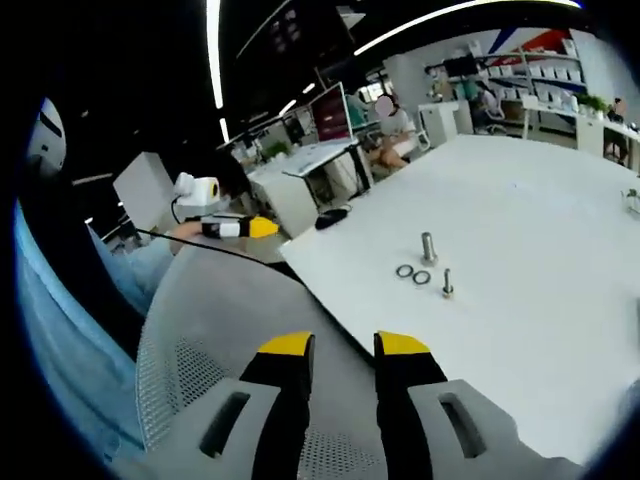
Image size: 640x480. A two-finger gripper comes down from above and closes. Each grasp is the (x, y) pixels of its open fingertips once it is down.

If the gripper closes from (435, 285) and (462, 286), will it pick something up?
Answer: Yes

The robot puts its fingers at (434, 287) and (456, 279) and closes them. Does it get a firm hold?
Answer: Yes

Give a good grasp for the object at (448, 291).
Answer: [[436, 291], [457, 283]]

